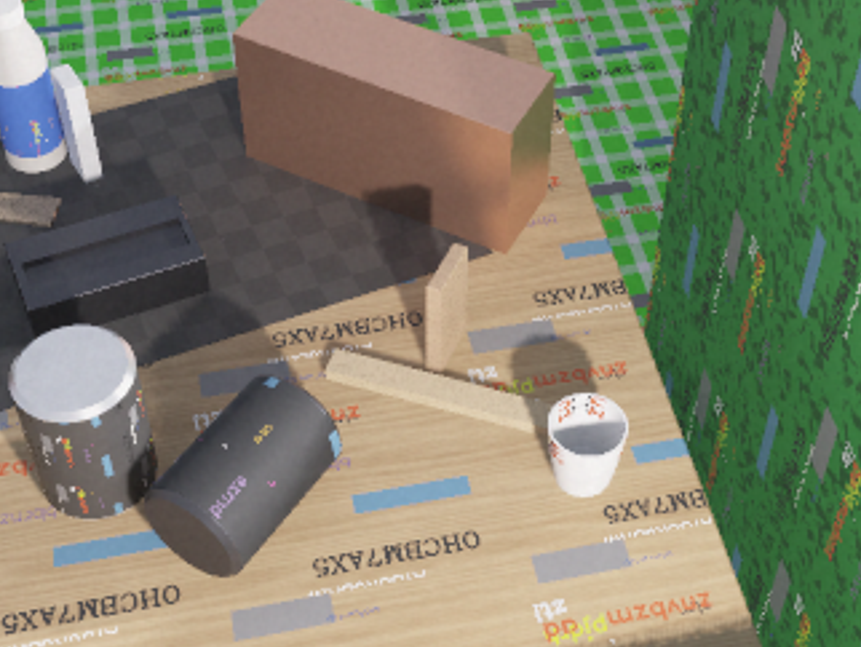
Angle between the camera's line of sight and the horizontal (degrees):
50°
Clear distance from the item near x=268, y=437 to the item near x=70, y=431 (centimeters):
2.2 cm
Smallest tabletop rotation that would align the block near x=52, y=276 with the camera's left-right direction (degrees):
23°
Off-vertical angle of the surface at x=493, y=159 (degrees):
0°
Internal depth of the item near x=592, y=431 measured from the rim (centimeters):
4.7 cm
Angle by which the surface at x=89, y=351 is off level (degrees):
0°
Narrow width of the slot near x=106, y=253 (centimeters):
2.8 cm
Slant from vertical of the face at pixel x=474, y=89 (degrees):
90°
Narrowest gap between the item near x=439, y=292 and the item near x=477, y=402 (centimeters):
0.8 cm
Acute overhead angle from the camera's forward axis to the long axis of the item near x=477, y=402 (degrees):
71°
